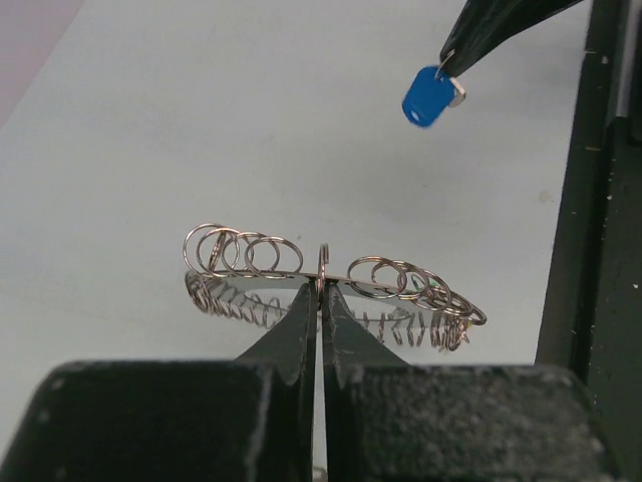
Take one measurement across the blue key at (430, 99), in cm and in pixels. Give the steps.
Physical size ≈ 2.2 cm
Opposite edges: (414, 78), (441, 112)
Size in pixels = √((441 − 414)² + (112 − 78)²) = 43 px
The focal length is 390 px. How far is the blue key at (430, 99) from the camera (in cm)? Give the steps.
Depth = focal length × physical size / size in pixels = 390 × 2.2 / 43 = 20.0 cm
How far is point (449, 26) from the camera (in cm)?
49.0
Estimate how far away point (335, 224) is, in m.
0.421
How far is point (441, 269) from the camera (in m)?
0.389
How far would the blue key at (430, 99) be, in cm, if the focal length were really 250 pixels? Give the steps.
Depth = focal length × physical size / size in pixels = 250 × 2.2 / 43 = 12.8 cm
